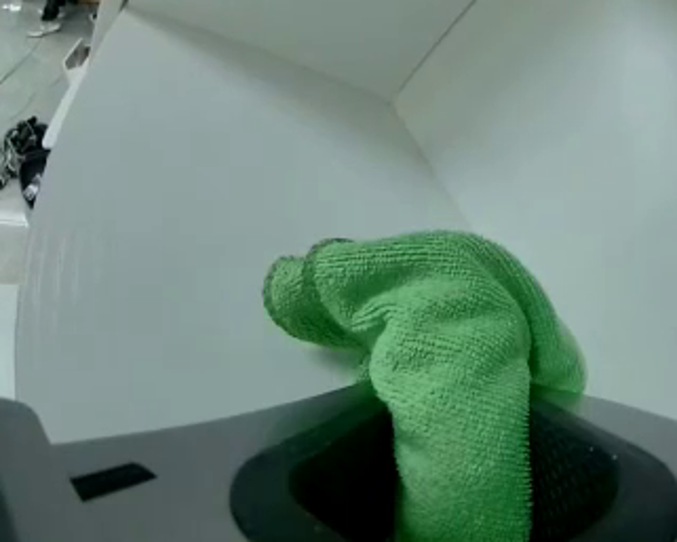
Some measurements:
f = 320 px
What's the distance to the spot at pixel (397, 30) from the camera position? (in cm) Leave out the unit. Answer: 23.0
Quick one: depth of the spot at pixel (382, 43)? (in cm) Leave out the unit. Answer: 24.0
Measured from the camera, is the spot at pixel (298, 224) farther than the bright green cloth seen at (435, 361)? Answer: yes
